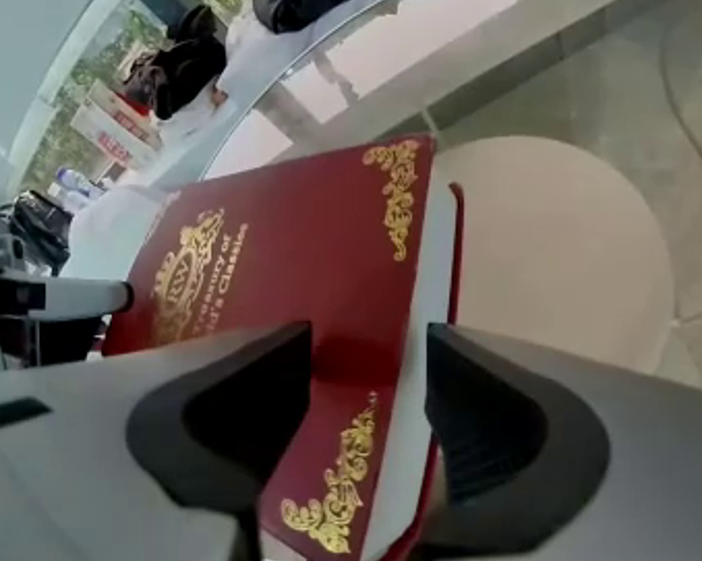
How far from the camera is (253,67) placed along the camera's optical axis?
442mm

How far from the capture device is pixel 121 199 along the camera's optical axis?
0.61m

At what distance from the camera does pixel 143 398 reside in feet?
0.21

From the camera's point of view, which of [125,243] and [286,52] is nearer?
[286,52]

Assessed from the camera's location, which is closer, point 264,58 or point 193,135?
point 264,58

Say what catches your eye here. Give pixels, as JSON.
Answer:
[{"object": "book", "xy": [272, 253]}]

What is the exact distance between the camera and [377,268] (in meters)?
0.13

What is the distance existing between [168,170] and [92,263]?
0.36 metres

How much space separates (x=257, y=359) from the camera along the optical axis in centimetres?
9.0

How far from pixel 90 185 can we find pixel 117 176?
0.12m

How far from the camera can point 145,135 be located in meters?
0.77

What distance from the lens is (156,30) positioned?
2.165 ft

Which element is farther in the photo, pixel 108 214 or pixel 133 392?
pixel 108 214

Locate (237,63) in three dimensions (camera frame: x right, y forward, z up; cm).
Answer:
(-21.8, 45.5, 37.6)

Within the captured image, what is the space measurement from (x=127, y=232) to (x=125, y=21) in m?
0.67

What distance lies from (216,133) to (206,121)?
0.07 m

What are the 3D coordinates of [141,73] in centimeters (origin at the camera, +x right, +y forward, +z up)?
(-53.8, 58.1, 46.5)

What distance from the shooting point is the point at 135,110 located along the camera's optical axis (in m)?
0.72
